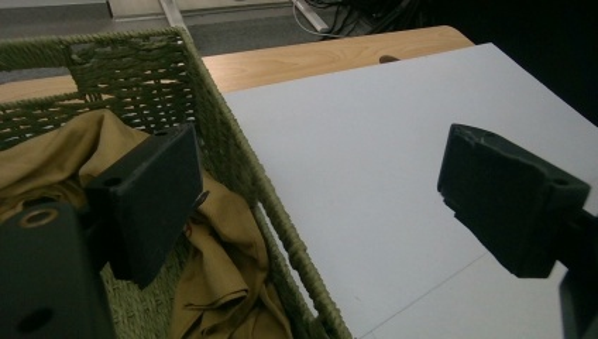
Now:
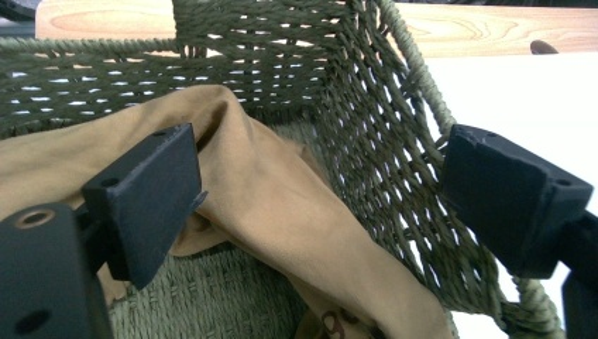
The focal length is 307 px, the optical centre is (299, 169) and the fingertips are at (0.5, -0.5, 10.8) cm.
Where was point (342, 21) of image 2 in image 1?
[185, 64]
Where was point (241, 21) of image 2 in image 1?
[117, 74]
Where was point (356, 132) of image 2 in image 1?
[220, 139]
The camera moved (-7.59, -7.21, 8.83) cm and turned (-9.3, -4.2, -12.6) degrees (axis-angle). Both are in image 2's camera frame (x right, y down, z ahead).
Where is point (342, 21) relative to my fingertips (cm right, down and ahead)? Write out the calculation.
Same point in image 1: (185, 64)
Lens distortion: small
Without the rotation = (185, 64) rotated by (9.3, 4.2, 12.6) degrees = (234, -14)
Disparity in x = 234 - 342 = -108 px
Pixels from centre = 234 - 299 = -65 px
Depth = (focal length * move right - pixels from centre * move ahead) / disparity = (307 * (-7.59) - (-65) * 8.83) / (-108) = (-2330.13 - (-573.95)) / (-108) = -1756.18 / (-108) = 16.3 cm
Right of the camera = (x - centre x) * depth / focal length = (342 - 299) * 16.3 / 307 = 2.3 cm
Down from the camera = (y - centre y) * depth / focal length = (21 - 169) * 16.3 / 307 = -7.9 cm
From the fingertips = (right, down, depth) - fingertips = (2.3, -7.9, 16.3) - (0.5, -0.5, 10.8) = (1.8, -7.4, 5.5) cm
If I closed now, would that point be between the fingertips? no
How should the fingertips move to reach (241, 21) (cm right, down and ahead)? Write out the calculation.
Same point in image 1: (117, 74)
Lens distortion: small
Without the rotation = (117, 74) rotated by (9.3, 4.2, 12.6) degrees = (165, -16)
Disparity in x = 165 - 241 = -76 px
Pixels from centre = 165 - 299 = -134 px
Depth = (focal length * move right - pixels from centre * move ahead) / disparity = (307 * (-7.59) - (-134) * 8.83) / (-76) = (-2330.13 - (-1183.22)) / (-76) = -1146.91 / (-76) = 15.1 cm
Right of the camera = (x - centre x) * depth / focal length = (241 - 299) * 15.1 / 307 = -2.9 cm
Down from the camera = (y - centre y) * depth / focal length = (21 - 169) * 15.1 / 307 = -7.3 cm
From the fingertips = (right, down, depth) - fingertips = (-2.9, -7.3, 15.1) - (0.5, -0.5, 10.8) = (-3.4, -6.8, 4.3) cm
If I closed now, would that point be between the fingertips? no
